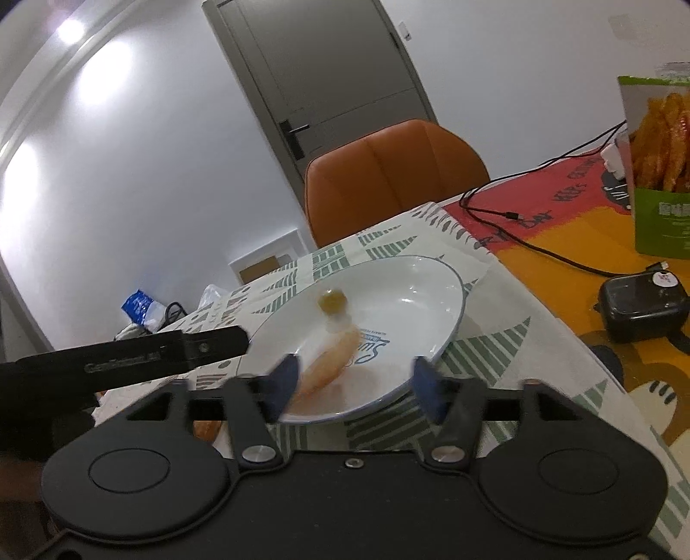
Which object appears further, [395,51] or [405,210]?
[395,51]

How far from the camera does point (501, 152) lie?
3.681 feet

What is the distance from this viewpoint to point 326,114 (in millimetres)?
1534

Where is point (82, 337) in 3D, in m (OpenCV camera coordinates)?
(-2.219, 0.431, 1.892)

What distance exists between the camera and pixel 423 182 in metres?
0.796

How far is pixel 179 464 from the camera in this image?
0.155 ft

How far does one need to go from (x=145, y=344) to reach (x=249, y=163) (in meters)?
1.706

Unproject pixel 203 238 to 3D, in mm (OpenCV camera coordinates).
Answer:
(-887, -269, 1736)

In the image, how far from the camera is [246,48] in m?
1.327

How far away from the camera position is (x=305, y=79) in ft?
4.727

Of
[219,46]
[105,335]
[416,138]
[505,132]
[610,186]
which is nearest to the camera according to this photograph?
[610,186]

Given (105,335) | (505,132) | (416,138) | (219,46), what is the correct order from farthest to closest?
(105,335) > (219,46) > (505,132) > (416,138)

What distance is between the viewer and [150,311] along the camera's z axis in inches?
67.98

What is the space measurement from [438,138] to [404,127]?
102 millimetres

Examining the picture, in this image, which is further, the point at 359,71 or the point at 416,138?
the point at 359,71

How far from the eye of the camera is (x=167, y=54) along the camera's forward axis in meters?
1.257

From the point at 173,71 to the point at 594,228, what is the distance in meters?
2.010

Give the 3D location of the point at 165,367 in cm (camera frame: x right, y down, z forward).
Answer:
(-8.3, 3.6, 12.0)

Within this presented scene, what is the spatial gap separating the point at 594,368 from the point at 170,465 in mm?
205

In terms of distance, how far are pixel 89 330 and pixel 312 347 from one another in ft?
8.511

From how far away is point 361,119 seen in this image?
156.2cm

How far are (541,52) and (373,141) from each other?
55.4 centimetres

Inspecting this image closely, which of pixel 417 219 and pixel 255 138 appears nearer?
pixel 417 219
